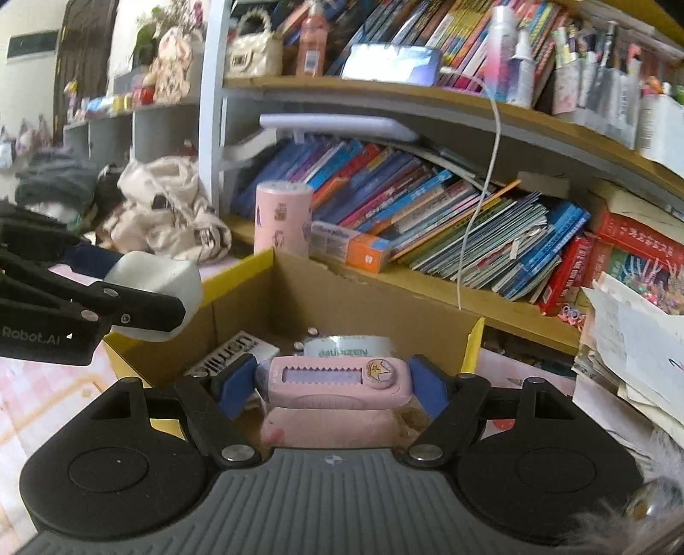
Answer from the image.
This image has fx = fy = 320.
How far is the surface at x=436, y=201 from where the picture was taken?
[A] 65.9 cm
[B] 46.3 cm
[B] 46.3 cm
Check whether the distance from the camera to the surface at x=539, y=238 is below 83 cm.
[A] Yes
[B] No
[A] Yes
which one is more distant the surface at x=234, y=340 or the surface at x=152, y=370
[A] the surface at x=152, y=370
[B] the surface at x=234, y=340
[B] the surface at x=234, y=340
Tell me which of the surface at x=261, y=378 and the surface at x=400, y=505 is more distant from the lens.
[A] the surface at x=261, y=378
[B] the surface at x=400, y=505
[A] the surface at x=261, y=378
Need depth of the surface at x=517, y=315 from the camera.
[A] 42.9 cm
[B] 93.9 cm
[A] 42.9 cm
